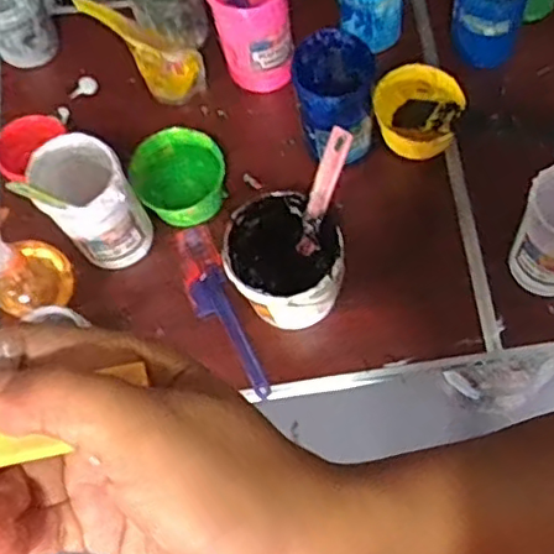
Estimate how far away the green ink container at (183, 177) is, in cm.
91.6
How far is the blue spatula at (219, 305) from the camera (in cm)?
88.4
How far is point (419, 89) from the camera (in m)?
0.905
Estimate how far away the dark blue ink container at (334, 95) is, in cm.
88.4
